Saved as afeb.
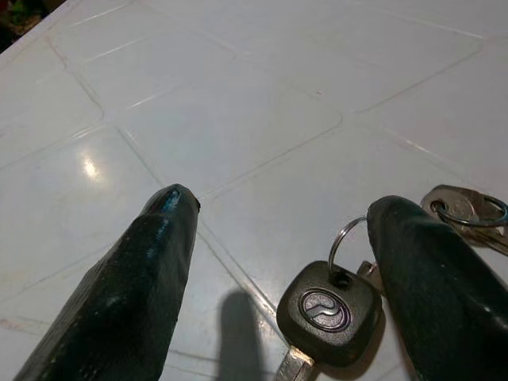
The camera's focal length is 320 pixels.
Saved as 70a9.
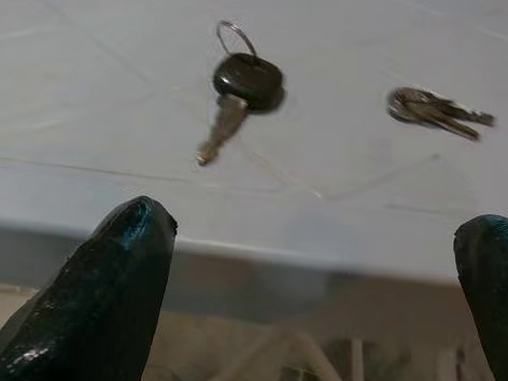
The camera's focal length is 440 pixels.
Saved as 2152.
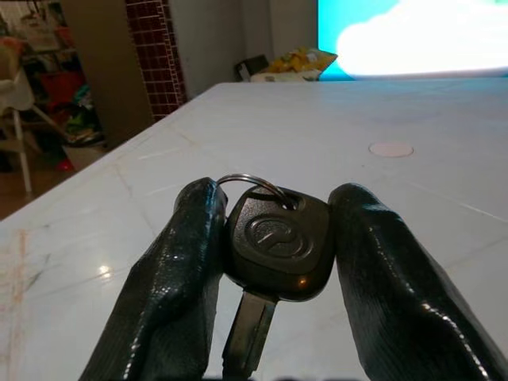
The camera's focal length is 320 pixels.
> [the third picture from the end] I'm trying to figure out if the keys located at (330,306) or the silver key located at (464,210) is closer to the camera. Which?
keys
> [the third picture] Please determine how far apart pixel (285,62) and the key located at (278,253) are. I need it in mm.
1202
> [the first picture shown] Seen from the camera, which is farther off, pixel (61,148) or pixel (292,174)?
pixel (61,148)
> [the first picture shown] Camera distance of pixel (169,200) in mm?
88
